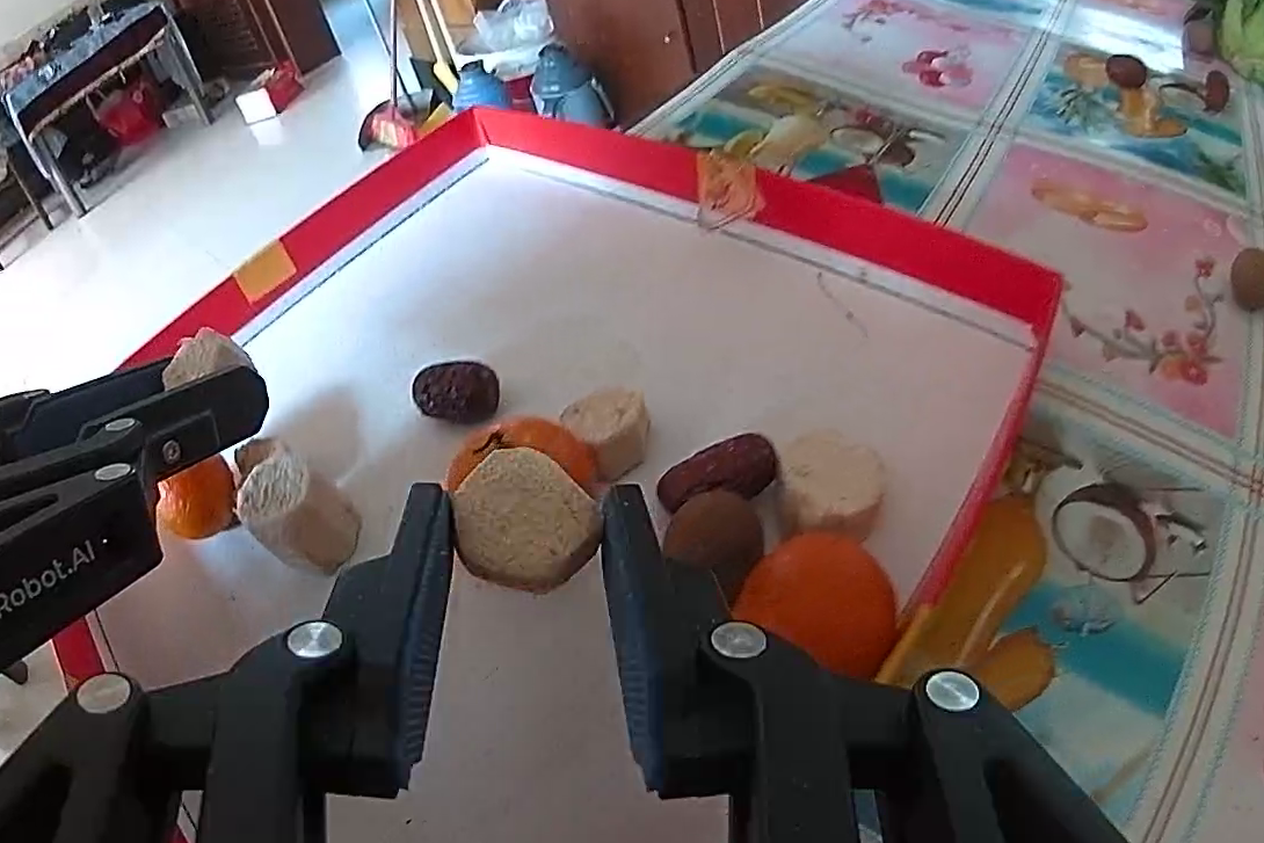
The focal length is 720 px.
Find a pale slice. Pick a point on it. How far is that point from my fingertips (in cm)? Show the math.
Where the fingertips would meet: at (532, 516), depth ≈ 12.9 cm
Pale slice: at (530, 527), depth ≈ 11.5 cm
Forward = object depth − fingertip depth = 11.5 − 12.9 = -1.4 cm
Right of the fingertips ≈ 0.0 cm
Down from the fingertips ≈ -0.2 cm
Total distance = √(forward² + right² + down²) = √((-1.4)² + 0.0² + (-0.2)²) = 1.4 cm
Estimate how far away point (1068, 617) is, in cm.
12.4
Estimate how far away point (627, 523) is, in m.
0.102
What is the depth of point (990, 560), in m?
0.143
